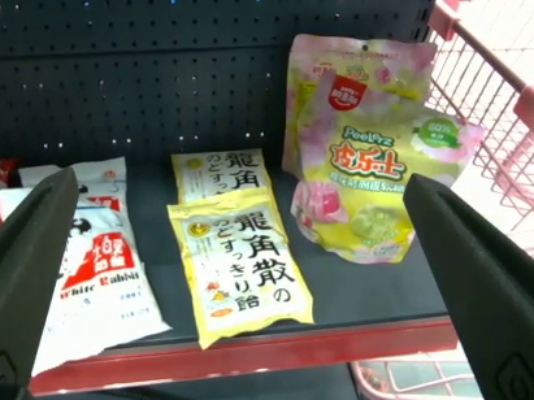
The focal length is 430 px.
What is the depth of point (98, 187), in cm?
55.2
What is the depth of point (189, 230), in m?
0.507
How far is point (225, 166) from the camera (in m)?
0.583
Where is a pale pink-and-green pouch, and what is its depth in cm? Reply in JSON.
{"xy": [361, 146], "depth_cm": 43.0}
